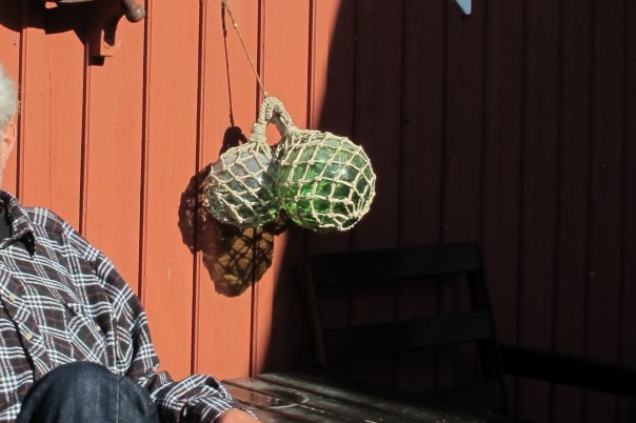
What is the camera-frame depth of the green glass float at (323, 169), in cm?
254.5
